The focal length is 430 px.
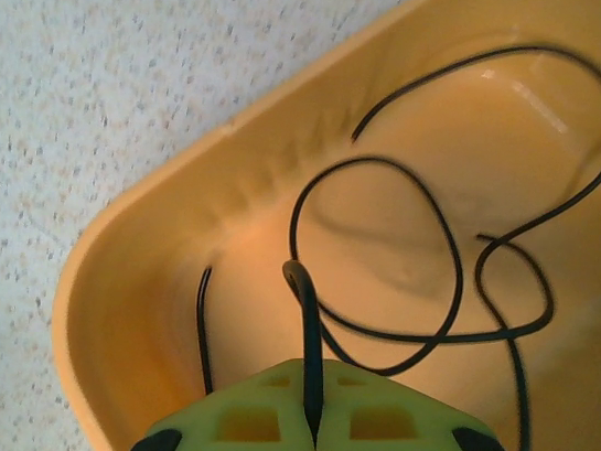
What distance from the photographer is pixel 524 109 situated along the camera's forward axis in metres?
0.211

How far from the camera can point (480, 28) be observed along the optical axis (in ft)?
0.624

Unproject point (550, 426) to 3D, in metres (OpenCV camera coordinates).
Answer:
(0.093, 0.074, 0.157)

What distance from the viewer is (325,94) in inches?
6.66

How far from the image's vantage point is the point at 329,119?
188 mm

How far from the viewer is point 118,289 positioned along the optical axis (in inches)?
6.44

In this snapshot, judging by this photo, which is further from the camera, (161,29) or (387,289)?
(161,29)

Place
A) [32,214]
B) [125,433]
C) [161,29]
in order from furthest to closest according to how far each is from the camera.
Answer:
[161,29], [32,214], [125,433]

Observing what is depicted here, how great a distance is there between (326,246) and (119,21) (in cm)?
17.2

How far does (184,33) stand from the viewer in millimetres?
237

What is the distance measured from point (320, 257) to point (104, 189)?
11.5 centimetres

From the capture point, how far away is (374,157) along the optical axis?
21.2cm

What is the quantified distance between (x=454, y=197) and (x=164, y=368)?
154 mm

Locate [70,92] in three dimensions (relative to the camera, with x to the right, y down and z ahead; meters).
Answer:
(-0.124, -0.072, 0.233)

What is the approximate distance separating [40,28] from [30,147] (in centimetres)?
7.2

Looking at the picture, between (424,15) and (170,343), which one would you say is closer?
(424,15)

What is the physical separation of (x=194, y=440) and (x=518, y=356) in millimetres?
172

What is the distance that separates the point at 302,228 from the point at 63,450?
146mm

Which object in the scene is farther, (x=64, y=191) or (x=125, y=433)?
(x=64, y=191)

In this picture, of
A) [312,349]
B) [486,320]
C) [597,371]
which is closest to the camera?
[312,349]

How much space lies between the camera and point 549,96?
0.669 feet

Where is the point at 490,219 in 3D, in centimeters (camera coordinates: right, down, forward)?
(9.1, -0.3, 20.5)

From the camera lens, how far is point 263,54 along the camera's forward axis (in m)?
0.232
